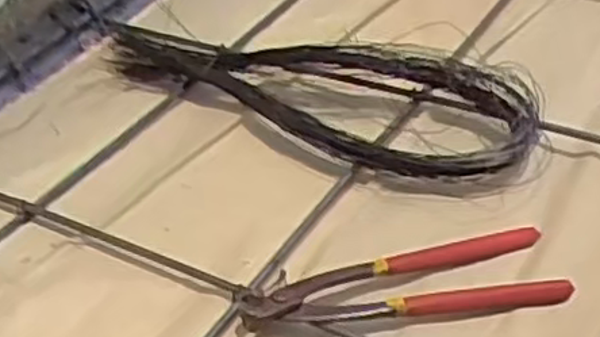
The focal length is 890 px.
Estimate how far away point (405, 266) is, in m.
0.593
